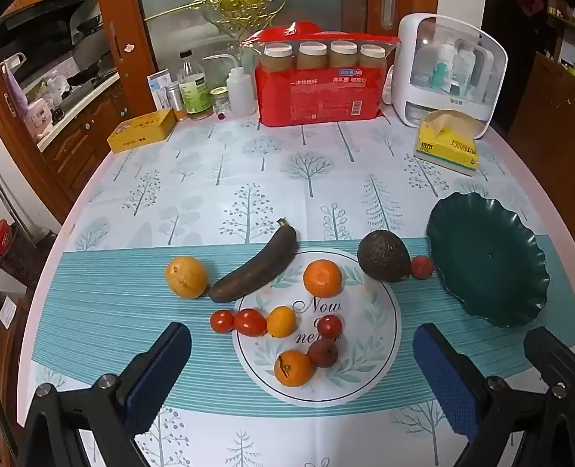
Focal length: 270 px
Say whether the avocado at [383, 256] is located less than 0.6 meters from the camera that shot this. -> yes
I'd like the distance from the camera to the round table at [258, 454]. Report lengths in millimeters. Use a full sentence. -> The camera is separated from the round table at [258, 454] by 204 millimeters.
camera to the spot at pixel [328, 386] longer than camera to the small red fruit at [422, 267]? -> no
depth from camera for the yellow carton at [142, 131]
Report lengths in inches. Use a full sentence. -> Along the camera's viewing axis, the yellow carton at [142, 131] is 22.4 inches out.
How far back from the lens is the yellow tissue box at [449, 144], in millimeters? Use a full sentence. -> The depth of the yellow tissue box at [449, 144] is 425 millimeters.
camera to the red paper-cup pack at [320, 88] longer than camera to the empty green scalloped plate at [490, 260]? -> yes
